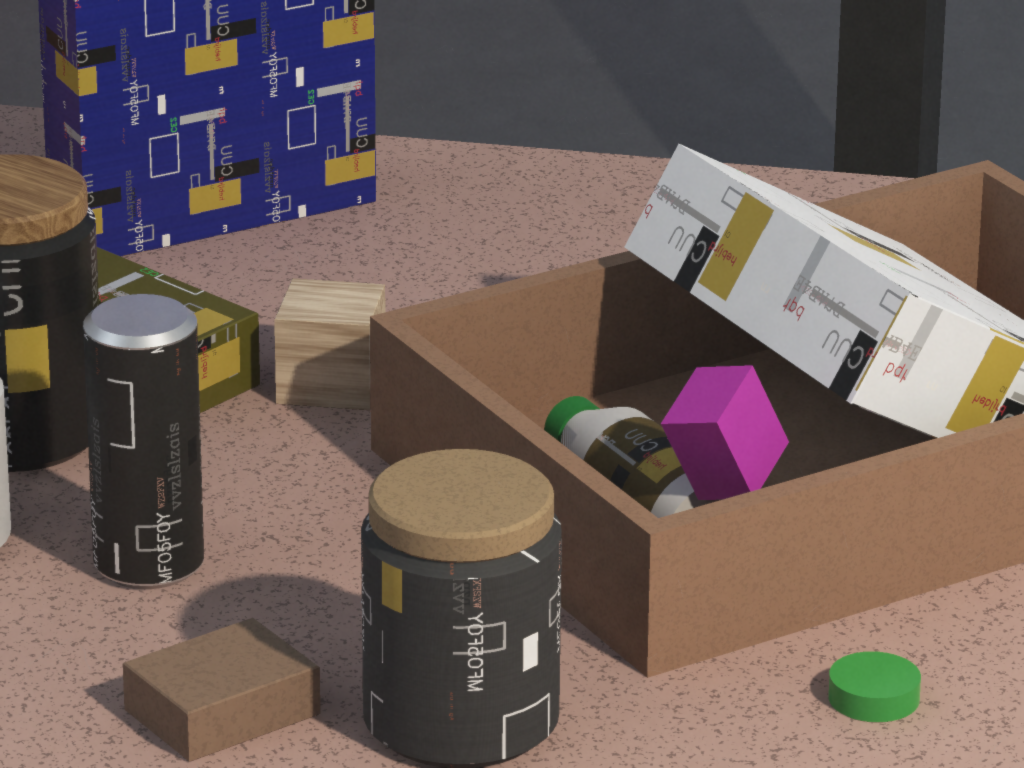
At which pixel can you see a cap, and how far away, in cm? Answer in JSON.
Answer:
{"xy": [874, 686], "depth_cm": 197.0}

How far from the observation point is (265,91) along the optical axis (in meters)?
2.40

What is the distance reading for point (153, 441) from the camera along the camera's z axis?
2032 millimetres

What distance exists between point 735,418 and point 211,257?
0.48 meters

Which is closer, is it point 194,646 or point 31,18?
point 194,646

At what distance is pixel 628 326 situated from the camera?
2.24 metres

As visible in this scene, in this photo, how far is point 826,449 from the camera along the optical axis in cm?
219.6

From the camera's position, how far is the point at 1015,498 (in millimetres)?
2079

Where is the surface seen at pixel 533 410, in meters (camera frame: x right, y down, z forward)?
(0.011, 0.014, 2.229)

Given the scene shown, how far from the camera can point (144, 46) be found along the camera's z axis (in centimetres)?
235.3

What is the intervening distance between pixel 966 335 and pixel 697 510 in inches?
6.80

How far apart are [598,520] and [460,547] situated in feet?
0.47

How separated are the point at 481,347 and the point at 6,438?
0.24 meters

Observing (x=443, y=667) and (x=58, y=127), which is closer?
(x=443, y=667)

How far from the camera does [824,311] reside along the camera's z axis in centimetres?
207.6

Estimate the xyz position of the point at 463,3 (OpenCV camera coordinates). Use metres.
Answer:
(-0.052, -0.404, 4.628)

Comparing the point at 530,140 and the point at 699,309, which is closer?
the point at 699,309

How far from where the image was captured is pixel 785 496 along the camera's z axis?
6.563 ft
